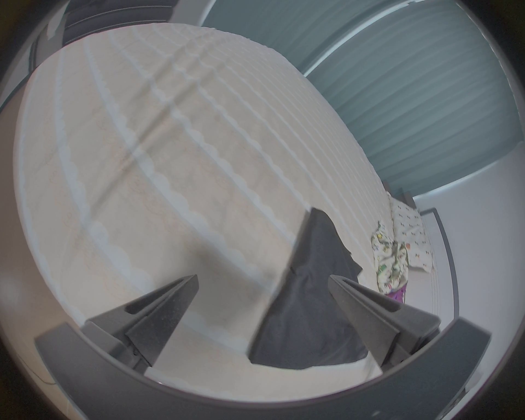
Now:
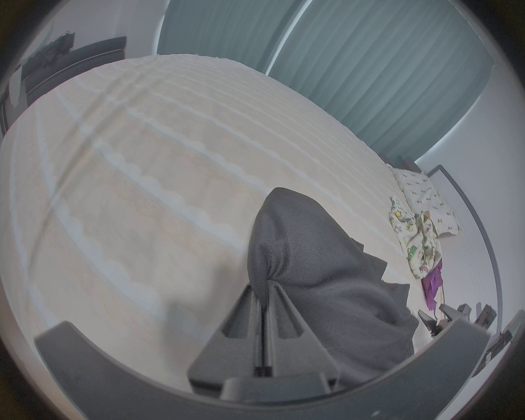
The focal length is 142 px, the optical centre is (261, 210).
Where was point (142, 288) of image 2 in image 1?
[217, 234]
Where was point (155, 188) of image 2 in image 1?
[229, 170]
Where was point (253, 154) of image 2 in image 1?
[289, 161]
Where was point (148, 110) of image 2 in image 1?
[216, 96]
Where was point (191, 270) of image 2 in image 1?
[248, 229]
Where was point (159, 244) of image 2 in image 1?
[231, 209]
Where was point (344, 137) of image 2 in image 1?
[356, 159]
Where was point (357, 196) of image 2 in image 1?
[351, 212]
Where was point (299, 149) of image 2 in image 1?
[319, 164]
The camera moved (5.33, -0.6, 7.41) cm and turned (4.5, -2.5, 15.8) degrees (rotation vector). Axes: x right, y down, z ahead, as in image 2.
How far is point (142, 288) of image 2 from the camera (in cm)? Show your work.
In image 1: (217, 234)
Lens distortion: too large to triangulate
Depth ≈ 7.3 cm
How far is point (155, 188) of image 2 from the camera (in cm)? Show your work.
In image 1: (229, 170)
Lens distortion: too large to triangulate
Depth ≈ 11.2 cm
